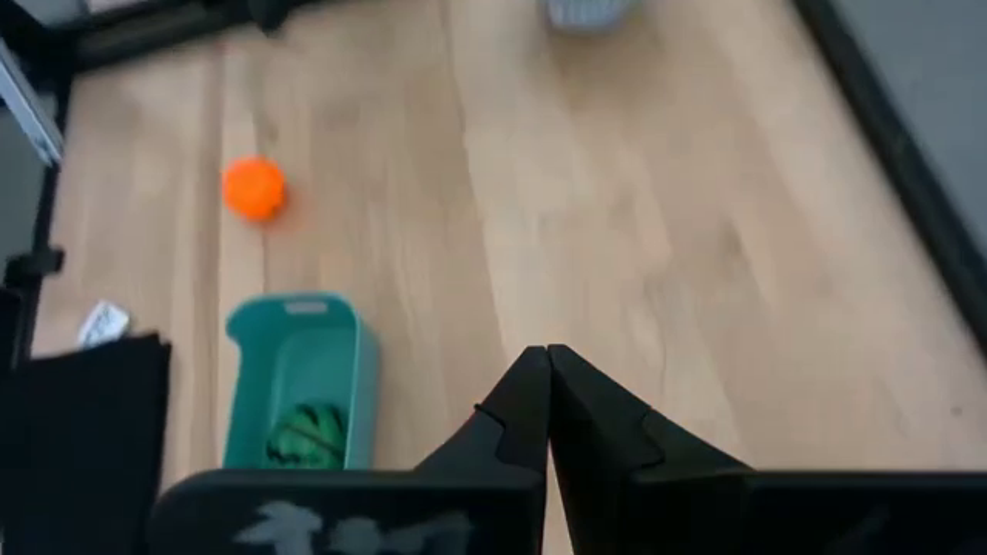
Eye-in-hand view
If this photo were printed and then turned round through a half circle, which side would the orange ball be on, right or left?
Right

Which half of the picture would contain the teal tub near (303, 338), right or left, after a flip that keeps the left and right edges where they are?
Left

